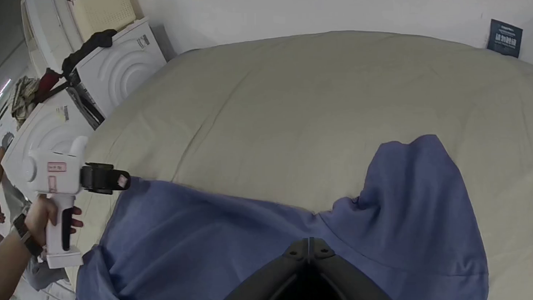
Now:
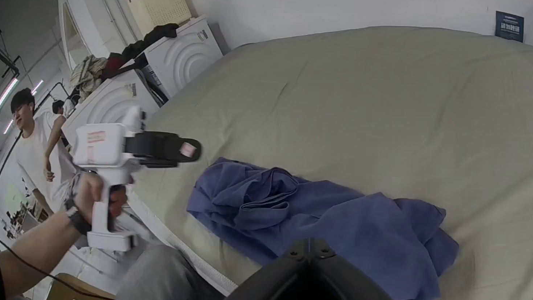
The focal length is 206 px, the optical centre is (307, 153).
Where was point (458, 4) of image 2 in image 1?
[447, 9]
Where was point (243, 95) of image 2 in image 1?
[153, 139]
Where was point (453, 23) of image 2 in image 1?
[437, 31]
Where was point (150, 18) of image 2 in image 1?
[89, 23]
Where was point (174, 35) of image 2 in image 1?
[109, 44]
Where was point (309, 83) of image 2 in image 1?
[227, 130]
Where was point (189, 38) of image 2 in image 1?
[127, 46]
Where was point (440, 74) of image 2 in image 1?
[427, 121]
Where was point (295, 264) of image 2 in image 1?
on the gripper
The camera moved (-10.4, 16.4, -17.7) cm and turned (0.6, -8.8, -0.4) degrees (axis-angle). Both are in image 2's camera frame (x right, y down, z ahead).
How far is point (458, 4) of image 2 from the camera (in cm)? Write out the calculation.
Same point in image 1: (447, 9)
Lens distortion: too large to triangulate
Estimated depth ≈ 65.0 cm
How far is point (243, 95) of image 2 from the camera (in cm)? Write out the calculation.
Same point in image 1: (153, 139)
Lens distortion: too large to triangulate
Estimated depth ≈ 66.3 cm
